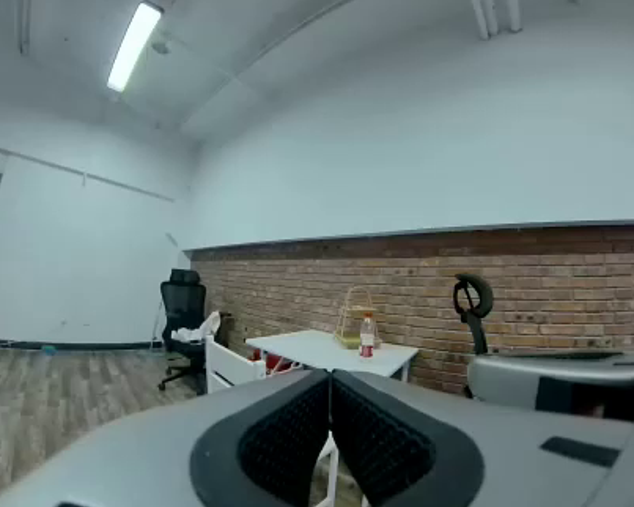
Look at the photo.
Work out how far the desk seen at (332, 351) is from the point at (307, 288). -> 0.70 m
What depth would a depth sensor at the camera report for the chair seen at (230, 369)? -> 0.70 m
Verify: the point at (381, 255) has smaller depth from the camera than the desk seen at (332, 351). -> nope
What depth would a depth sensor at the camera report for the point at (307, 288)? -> 1.78 m
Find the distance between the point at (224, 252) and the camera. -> 2.58 m
